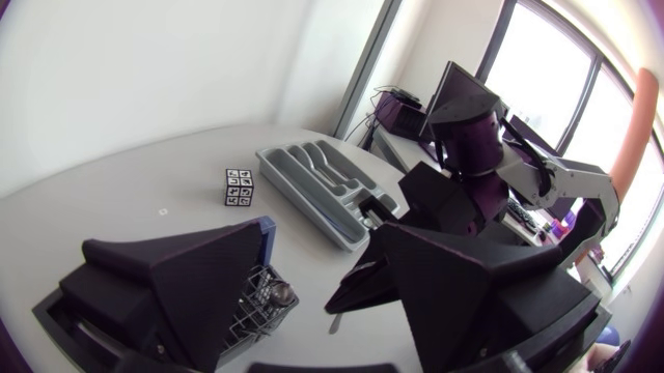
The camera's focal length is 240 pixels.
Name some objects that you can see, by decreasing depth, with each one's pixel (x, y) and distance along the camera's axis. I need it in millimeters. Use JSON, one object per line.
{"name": "black computer monitor", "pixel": [455, 82], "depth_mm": 1014}
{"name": "gray cutlery tray", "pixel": [326, 185], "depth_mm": 666}
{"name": "black and white cube", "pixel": [240, 183], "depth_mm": 483}
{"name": "metal spoon", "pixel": [282, 294], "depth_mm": 239}
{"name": "dish rack", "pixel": [255, 318], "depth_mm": 218}

